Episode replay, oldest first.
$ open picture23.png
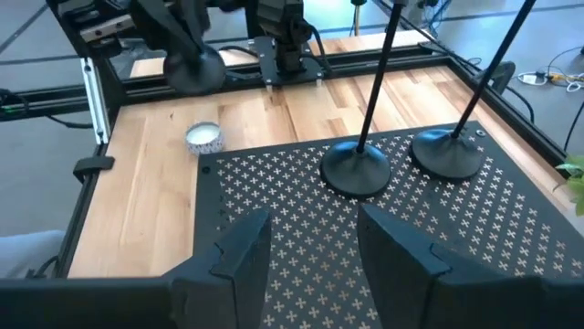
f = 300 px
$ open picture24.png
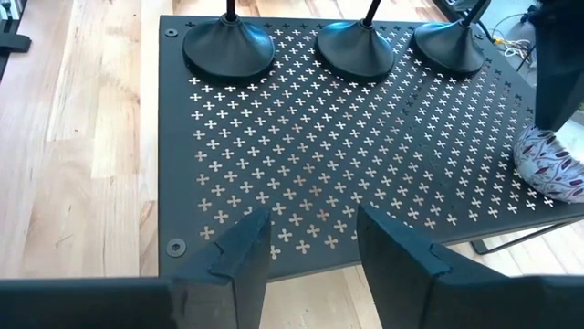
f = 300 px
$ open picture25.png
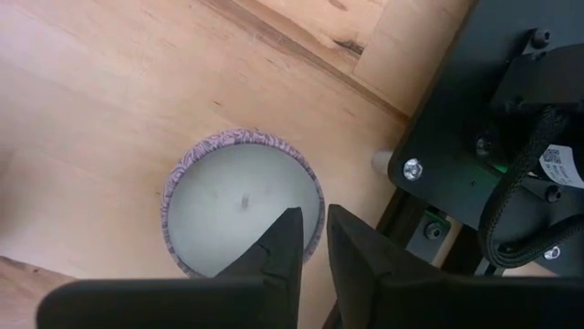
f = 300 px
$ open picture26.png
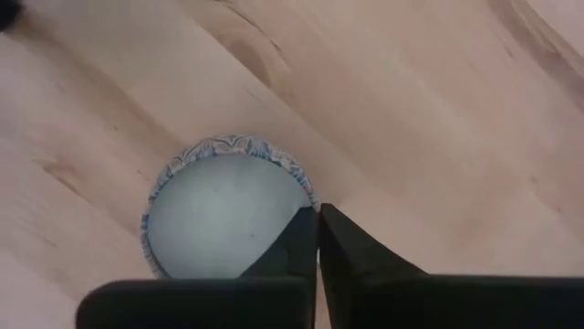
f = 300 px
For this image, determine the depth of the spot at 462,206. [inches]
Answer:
5.4 inches.
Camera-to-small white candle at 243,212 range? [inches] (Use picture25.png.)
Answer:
5.6 inches.
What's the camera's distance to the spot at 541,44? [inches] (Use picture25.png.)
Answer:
5.3 inches.
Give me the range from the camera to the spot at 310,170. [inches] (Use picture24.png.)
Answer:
7.2 inches.
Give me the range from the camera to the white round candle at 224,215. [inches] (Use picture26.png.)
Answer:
4.4 inches.
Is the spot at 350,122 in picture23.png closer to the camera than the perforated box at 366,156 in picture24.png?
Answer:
No.
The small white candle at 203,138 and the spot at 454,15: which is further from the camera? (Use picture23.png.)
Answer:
The spot at 454,15.
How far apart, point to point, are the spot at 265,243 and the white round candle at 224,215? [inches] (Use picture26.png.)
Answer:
0.8 inches.
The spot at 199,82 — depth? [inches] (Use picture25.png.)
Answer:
5.1 inches.
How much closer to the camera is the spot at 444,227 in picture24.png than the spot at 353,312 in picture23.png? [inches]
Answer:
1.2 inches.
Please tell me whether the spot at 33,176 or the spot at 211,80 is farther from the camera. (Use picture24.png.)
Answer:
The spot at 33,176.
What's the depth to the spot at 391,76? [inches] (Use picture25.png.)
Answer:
5.8 inches.
